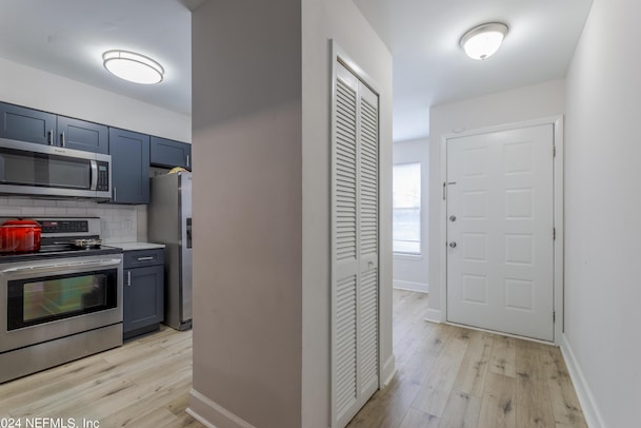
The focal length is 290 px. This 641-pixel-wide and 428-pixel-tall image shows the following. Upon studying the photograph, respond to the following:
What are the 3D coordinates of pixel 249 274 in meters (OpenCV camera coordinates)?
(-0.37, 0.31, 1.50)

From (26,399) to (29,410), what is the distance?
0.18 metres

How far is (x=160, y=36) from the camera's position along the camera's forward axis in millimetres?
2138

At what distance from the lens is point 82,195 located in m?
2.72

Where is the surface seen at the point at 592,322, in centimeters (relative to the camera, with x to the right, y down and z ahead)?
(169, 67, 180)

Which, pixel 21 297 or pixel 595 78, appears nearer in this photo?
pixel 595 78

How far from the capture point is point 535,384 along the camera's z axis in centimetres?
210

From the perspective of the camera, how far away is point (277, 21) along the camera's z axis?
4.61 feet

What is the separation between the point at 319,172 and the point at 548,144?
2.66 meters

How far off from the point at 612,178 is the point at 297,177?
5.17ft

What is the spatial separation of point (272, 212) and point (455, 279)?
8.83 ft

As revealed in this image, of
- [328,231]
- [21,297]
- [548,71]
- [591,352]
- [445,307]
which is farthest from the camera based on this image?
[445,307]

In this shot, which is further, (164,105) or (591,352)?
(164,105)

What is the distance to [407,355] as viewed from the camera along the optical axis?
2550mm

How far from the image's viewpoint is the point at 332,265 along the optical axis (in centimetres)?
152

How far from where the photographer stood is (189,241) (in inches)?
124

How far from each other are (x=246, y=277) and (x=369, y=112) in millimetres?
1346

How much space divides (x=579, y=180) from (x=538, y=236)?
0.86 m

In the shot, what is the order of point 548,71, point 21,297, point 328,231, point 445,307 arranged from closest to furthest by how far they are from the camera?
point 328,231
point 21,297
point 548,71
point 445,307

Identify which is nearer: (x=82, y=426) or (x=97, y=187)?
(x=82, y=426)

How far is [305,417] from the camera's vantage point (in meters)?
1.32

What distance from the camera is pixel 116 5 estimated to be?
1.83 meters

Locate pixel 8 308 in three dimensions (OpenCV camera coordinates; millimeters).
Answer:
(-2288, 692, 2109)
